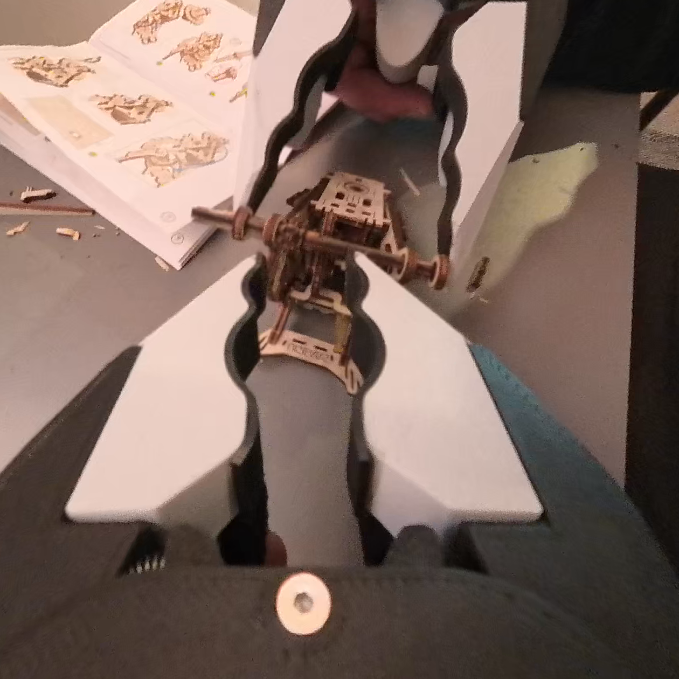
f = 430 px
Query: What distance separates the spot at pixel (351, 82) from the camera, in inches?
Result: 8.3 in
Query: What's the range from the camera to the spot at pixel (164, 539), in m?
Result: 0.064 m
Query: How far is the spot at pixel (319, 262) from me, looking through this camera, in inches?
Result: 6.6 in
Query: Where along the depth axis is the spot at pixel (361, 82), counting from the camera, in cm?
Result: 21.0 cm
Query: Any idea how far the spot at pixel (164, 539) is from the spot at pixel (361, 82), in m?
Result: 0.220 m
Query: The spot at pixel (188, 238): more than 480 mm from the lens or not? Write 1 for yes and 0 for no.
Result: 0
